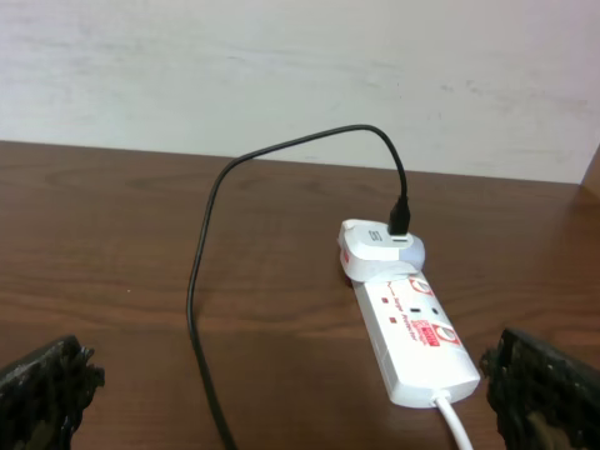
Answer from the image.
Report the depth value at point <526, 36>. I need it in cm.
57.4 centimetres

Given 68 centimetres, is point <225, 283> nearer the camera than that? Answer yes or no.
yes

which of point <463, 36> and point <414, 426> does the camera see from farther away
point <463, 36>

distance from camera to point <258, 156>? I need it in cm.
61.8 centimetres

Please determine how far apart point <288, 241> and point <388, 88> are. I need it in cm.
30.3 centimetres

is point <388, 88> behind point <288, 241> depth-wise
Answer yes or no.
yes

